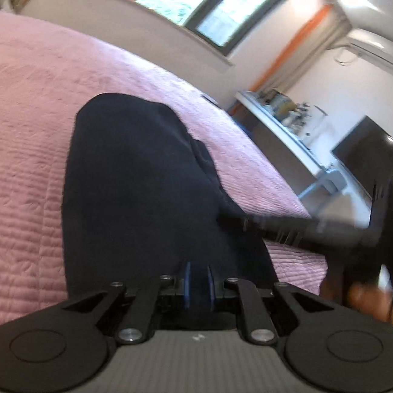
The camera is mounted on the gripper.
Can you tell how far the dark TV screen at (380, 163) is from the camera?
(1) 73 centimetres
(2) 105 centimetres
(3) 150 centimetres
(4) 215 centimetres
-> 3
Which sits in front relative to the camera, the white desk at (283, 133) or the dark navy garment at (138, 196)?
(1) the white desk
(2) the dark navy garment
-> 2
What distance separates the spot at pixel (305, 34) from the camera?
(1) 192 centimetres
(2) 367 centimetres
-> 1
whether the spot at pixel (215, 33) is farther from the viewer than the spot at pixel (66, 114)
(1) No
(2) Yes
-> 2
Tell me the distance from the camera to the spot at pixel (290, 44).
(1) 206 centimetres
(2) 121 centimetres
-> 1
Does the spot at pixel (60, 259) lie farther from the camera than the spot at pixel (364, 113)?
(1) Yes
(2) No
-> 2
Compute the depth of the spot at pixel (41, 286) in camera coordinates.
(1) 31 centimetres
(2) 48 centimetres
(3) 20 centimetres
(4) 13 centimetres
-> 4
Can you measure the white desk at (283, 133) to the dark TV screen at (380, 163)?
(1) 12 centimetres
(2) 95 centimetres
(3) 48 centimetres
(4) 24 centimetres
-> 2
